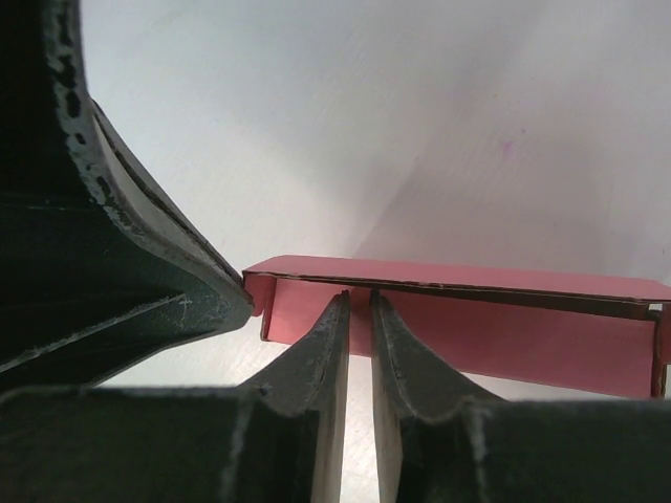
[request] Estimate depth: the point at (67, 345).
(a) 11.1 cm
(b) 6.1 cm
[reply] a
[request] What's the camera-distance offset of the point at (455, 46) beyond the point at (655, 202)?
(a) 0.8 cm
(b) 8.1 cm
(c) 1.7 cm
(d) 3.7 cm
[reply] d
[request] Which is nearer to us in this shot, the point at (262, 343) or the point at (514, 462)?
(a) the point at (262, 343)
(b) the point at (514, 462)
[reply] b
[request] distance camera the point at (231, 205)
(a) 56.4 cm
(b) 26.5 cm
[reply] b
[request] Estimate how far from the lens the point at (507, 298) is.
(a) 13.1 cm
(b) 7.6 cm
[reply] a
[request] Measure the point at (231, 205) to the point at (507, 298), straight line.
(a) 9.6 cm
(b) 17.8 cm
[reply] b
